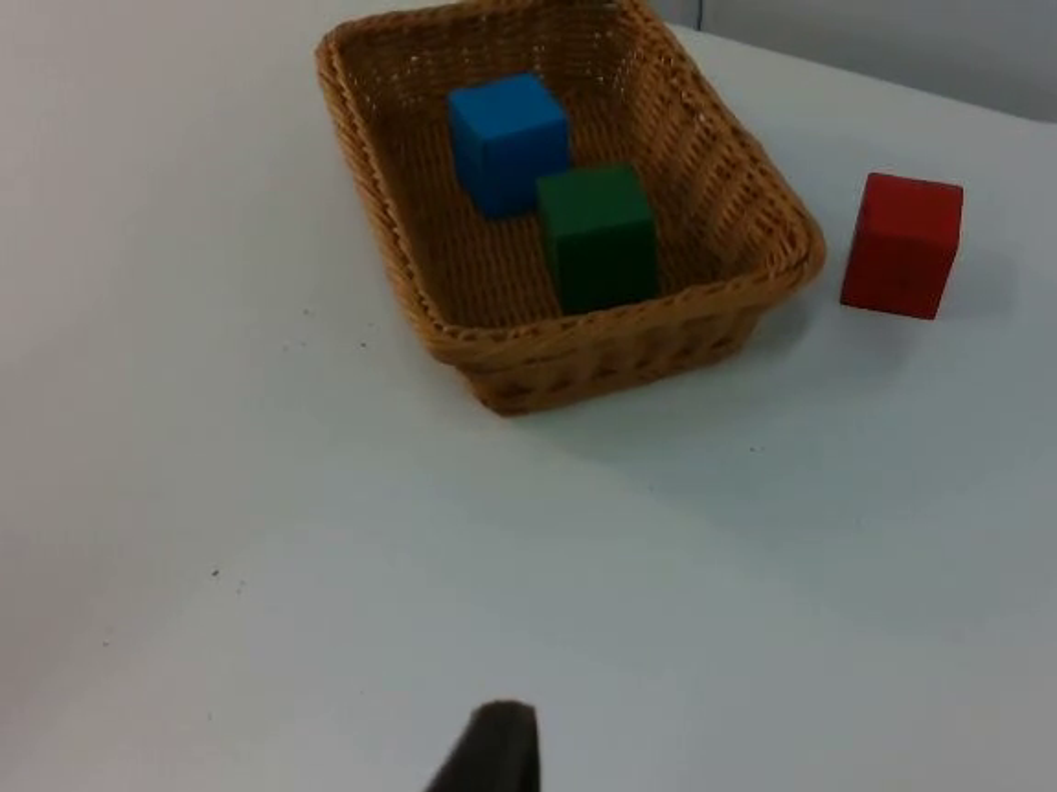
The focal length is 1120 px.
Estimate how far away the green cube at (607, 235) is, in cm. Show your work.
Actual size ~ 5.3 cm
Opposite edges: (544, 246), (653, 228)
Size in the image = sqrt((653 - 544)**2 + (246 - 228)**2) = 110 px
Depth = focal length * actual size / size in the image = 1120 * 5.3 / 110 = 54.0 cm
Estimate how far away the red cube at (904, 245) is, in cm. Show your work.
Actual size ~ 6.6 cm
Opposite edges: (890, 310), (919, 180)
Size in the image = sqrt((919 - 890)**2 + (310 - 180)**2) = 133 px
Depth = focal length * actual size / size in the image = 1120 * 6.6 / 133 = 55.6 cm
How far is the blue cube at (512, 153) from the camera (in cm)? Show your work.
Actual size ~ 6.9 cm
Opposite edges: (498, 81), (525, 212)
Size in the image = sqrt((525 - 498)**2 + (212 - 81)**2) = 134 px
Depth = focal length * actual size / size in the image = 1120 * 6.9 / 134 = 57.7 cm
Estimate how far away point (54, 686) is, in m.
0.438
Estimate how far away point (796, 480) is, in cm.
50.7
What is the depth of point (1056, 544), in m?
0.484
